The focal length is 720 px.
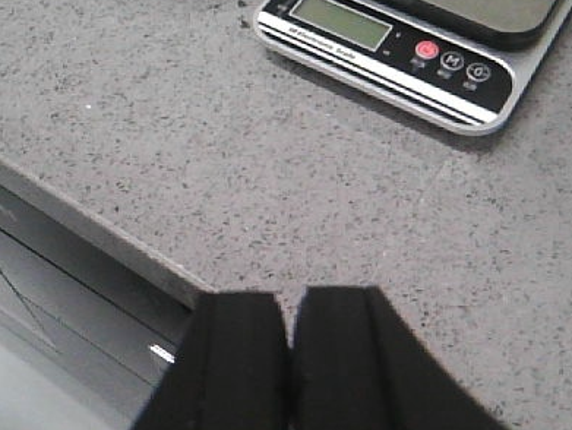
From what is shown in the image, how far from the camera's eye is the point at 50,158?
369 millimetres

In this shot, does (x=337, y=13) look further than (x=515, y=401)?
Yes

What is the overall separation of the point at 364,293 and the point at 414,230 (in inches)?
9.55

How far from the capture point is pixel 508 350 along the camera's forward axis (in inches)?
12.63

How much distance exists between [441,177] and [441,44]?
0.074m

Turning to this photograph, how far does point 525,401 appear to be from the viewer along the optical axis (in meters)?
0.310

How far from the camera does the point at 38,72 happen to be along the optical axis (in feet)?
1.309

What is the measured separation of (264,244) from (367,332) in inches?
9.61

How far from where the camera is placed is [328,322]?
104 millimetres

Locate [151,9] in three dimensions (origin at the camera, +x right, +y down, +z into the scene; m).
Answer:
(-0.081, -0.124, 0.425)

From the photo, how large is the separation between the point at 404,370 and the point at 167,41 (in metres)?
0.351

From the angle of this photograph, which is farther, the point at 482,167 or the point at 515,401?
the point at 482,167

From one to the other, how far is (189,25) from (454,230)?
0.195 metres

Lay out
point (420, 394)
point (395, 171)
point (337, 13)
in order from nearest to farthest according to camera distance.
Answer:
point (420, 394), point (395, 171), point (337, 13)

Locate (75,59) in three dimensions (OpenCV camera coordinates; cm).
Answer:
(-12.0, -8.9, 40.4)

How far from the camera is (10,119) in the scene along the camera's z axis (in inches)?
15.05

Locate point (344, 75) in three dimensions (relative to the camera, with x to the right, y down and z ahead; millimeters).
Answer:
(31, -73, 374)

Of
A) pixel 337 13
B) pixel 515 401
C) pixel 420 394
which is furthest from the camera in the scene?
pixel 337 13

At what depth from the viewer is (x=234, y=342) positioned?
0.098 m

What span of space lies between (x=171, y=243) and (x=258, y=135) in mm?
75

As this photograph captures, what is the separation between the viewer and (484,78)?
1.211 ft

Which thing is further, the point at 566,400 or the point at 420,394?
the point at 566,400

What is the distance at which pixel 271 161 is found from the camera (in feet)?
1.212
